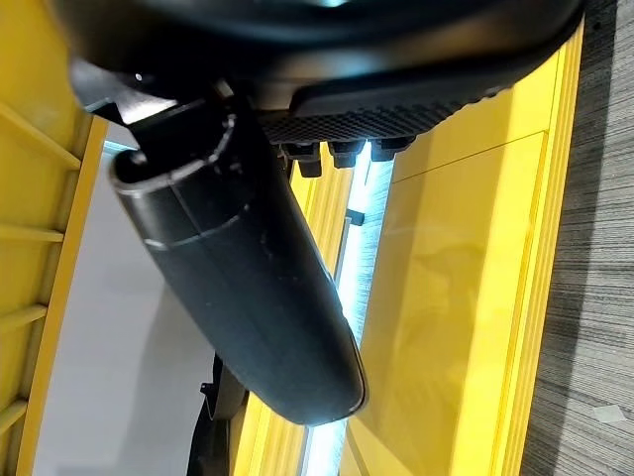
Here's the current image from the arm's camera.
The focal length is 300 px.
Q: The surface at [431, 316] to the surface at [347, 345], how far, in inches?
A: My estimate is 23.5 inches.
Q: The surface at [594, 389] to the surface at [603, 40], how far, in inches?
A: My estimate is 25.4 inches.
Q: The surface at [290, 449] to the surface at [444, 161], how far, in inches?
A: My estimate is 24.9 inches.
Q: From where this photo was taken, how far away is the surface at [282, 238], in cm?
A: Around 6.2 centimeters.
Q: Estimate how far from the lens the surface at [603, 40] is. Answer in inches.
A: Somewhere near 22.1 inches.
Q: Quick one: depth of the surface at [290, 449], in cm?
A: Roughly 31.7 centimeters from the viewpoint.
